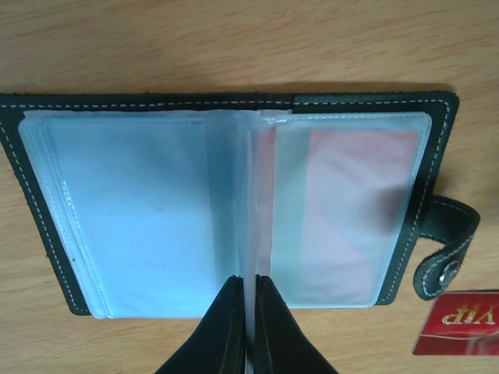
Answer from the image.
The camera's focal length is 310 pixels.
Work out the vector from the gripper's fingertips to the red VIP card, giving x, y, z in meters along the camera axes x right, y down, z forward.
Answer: (0.120, 0.046, 0.074)
